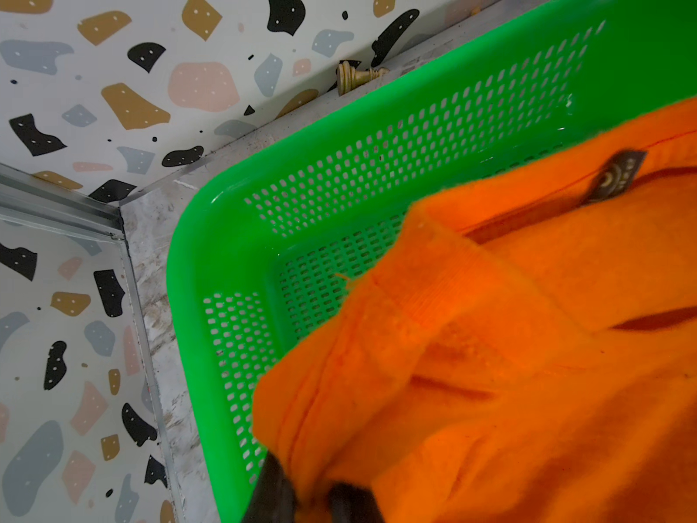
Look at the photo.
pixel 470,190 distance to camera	3.4 in
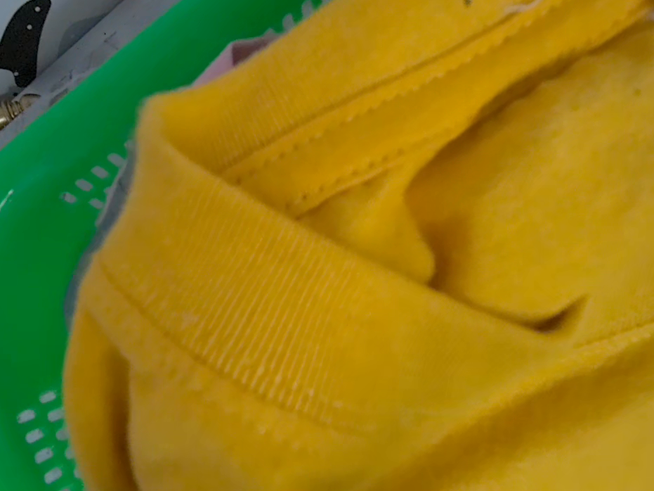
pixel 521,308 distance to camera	3.9 in
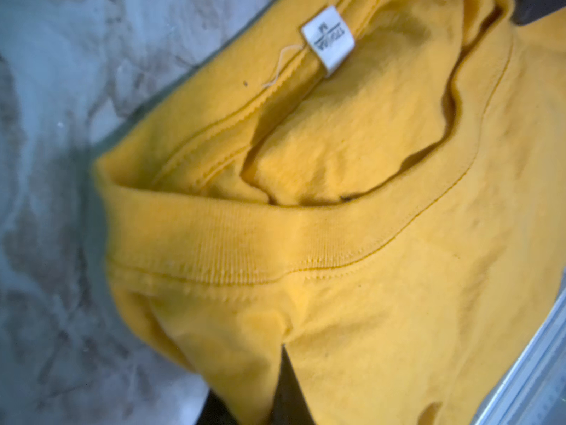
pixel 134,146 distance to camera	2.7 in
